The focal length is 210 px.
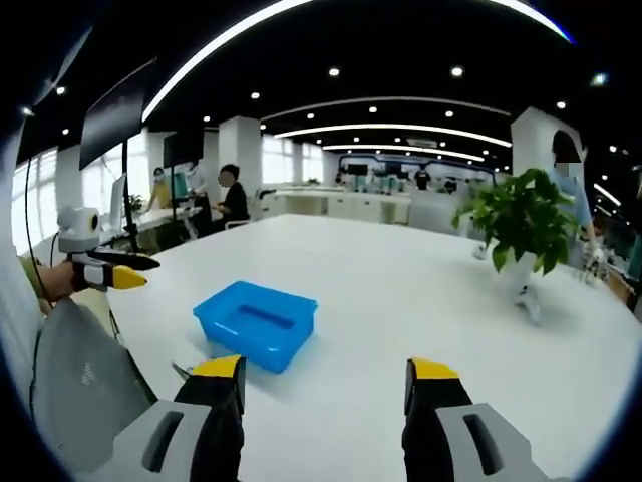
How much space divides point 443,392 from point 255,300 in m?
0.339

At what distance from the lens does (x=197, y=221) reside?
2.083 metres

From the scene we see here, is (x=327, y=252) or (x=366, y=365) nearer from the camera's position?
(x=366, y=365)

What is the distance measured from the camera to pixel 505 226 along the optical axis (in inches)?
13.68

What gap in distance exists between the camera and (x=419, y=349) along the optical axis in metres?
0.280

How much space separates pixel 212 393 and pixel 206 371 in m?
0.027

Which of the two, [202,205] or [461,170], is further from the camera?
[461,170]

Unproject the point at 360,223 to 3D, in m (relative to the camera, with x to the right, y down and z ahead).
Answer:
(0.198, -0.184, 1.131)

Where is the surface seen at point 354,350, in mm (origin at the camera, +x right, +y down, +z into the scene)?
(45, 138, 289)

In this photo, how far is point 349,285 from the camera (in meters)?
0.479

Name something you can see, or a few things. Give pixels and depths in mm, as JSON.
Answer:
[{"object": "container", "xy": [256, 319], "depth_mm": 343}]

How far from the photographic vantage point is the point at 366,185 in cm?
512.7

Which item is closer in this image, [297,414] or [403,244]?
[297,414]

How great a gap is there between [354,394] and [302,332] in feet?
0.370

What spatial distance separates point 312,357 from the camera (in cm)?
27.6

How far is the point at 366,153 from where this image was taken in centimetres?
493.7

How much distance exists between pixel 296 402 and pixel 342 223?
972 millimetres

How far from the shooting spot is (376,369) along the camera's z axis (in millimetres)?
253
